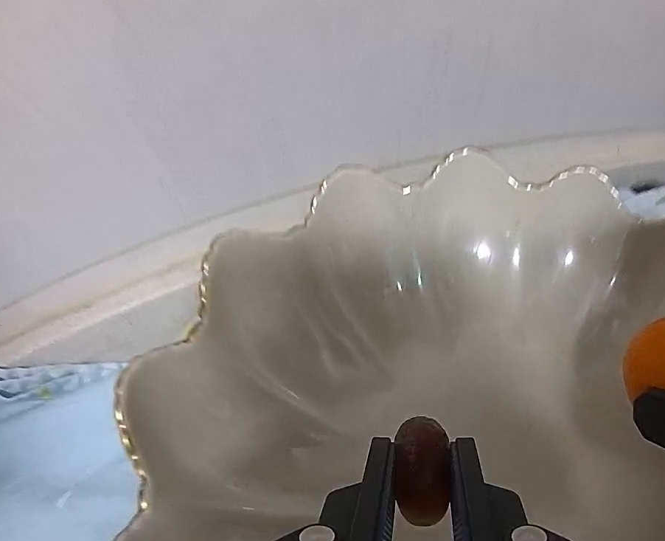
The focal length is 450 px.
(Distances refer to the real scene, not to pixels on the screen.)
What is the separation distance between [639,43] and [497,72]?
0.11m

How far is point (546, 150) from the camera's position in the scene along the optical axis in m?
0.25

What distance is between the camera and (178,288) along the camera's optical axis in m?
0.21

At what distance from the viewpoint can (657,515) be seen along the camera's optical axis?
0.13 metres

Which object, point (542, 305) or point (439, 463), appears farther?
point (542, 305)

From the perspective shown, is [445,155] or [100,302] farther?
[445,155]

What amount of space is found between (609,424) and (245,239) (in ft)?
0.58

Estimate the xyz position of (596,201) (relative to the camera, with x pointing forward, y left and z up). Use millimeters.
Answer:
(197, -128, 39)

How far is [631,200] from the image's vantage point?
24.2cm

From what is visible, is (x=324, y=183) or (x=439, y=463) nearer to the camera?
(x=439, y=463)

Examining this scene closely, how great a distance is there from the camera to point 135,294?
20.5cm

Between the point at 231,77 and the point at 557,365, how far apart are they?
192mm

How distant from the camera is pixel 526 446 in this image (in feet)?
0.55

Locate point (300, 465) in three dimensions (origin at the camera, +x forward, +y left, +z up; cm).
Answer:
(16.6, 1.5, -7.5)

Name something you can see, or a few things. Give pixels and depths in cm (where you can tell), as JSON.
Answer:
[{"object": "light blue cloth", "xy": [7, 440]}, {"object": "small dark red fruit", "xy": [422, 480], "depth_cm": 10.4}, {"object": "white scalloped bowl", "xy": [295, 307], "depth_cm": 18.6}]

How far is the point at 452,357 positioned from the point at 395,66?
13.5 cm

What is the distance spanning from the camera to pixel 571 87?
0.22m

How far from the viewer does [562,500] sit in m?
0.15
